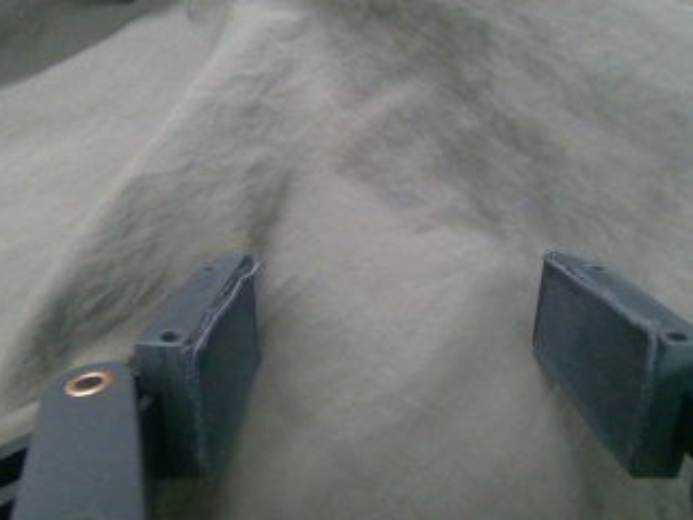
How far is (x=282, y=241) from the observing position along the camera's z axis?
11.7cm

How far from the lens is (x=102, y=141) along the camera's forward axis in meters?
0.138

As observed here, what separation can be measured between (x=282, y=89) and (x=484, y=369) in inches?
3.86

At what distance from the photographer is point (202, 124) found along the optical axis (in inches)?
4.97

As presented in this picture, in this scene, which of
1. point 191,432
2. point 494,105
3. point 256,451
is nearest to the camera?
point 191,432

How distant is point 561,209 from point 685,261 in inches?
1.28

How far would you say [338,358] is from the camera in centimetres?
9.7

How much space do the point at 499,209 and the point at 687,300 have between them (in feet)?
0.160

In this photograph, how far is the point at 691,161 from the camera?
141 millimetres

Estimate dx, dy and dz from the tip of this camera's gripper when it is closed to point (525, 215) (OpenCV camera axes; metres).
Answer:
(0.038, -0.019, 0.012)

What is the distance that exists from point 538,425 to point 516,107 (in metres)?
0.099

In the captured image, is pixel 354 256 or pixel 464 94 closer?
pixel 354 256

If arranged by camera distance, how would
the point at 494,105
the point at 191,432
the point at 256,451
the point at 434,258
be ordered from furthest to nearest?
the point at 494,105 → the point at 434,258 → the point at 256,451 → the point at 191,432

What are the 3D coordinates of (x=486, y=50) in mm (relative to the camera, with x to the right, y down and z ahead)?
(47, -70, 157)

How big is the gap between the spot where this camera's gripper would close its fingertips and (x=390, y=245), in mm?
11

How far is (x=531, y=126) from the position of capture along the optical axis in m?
0.143

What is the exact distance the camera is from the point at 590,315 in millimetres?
84

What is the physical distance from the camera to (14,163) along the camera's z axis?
133mm

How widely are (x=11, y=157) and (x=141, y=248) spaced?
0.067 meters

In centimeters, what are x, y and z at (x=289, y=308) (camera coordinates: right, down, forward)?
(-1.3, 1.1, 10.5)

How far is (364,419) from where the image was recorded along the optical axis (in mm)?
91

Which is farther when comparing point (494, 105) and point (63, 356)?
point (494, 105)

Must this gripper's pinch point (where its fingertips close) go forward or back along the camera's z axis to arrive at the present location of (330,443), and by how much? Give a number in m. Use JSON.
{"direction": "back", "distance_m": 0.024}

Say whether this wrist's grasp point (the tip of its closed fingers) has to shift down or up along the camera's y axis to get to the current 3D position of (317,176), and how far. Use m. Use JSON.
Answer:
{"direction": "up", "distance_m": 0.030}

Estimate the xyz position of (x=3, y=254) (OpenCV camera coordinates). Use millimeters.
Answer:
(-81, -1, 111)

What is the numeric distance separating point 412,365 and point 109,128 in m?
0.114

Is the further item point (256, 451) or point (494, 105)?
point (494, 105)
